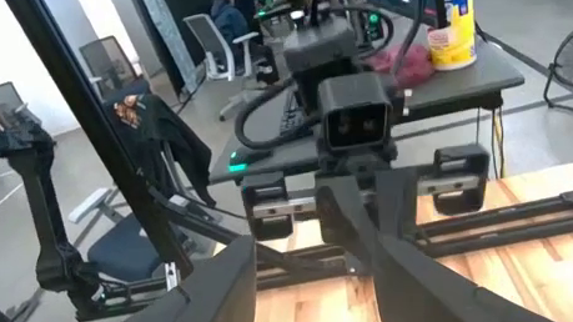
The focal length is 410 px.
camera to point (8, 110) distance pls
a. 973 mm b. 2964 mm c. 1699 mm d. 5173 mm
d
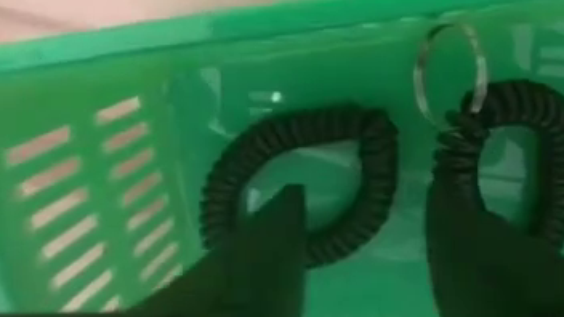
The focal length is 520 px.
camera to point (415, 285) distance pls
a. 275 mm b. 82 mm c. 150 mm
c
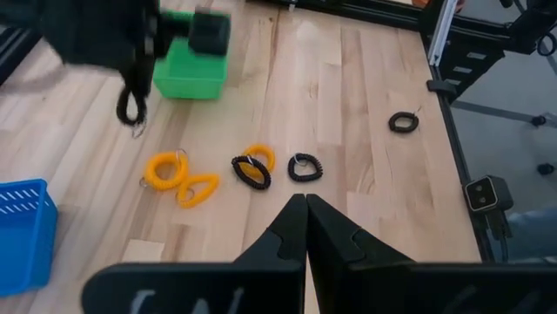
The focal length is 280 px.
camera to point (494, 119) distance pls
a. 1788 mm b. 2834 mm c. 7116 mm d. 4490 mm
a
